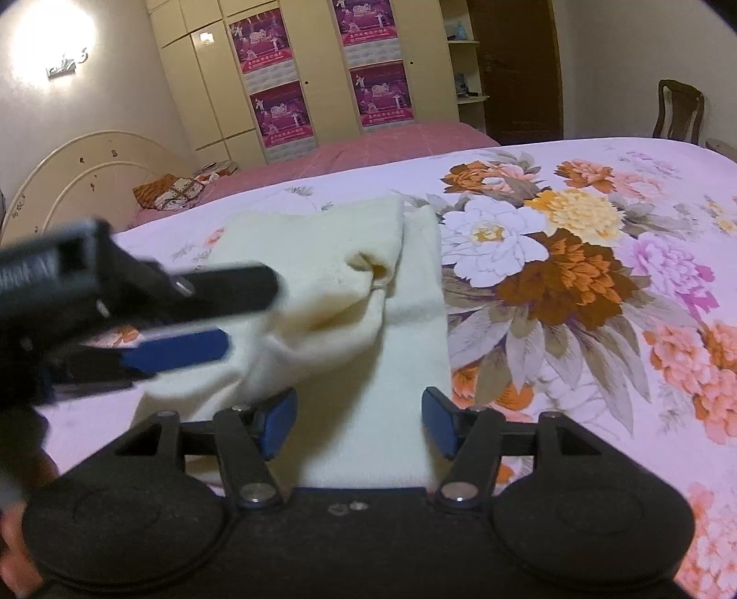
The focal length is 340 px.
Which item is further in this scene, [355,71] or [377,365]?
[355,71]

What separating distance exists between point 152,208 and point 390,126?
1.75 metres

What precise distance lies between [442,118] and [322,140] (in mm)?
932

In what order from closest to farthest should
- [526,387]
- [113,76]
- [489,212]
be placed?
[526,387], [489,212], [113,76]

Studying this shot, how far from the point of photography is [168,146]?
6.555ft

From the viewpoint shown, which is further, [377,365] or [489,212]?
[489,212]

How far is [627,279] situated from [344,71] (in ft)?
8.26

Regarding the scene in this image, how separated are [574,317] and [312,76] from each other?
2.57 m

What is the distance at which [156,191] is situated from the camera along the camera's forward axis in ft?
5.62

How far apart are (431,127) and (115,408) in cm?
208.4

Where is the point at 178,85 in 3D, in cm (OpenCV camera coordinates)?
(-142.1, -178.4, 194.6)

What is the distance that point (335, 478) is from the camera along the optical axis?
14.6 centimetres

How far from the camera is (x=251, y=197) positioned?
0.53 m

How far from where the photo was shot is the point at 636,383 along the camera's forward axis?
0.16 m

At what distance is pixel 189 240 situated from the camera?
0.46 m

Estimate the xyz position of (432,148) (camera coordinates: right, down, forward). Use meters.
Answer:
(0.320, -0.777, 1.445)

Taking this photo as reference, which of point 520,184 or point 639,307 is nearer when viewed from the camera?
point 639,307

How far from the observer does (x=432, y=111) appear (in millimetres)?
2238

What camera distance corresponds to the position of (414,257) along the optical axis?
267mm

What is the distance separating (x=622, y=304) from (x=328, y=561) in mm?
260

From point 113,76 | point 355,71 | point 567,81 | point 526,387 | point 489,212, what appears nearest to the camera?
point 526,387

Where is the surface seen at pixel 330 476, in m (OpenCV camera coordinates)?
(-0.014, 0.072, 0.146)

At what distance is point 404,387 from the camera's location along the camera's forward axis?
0.574ft
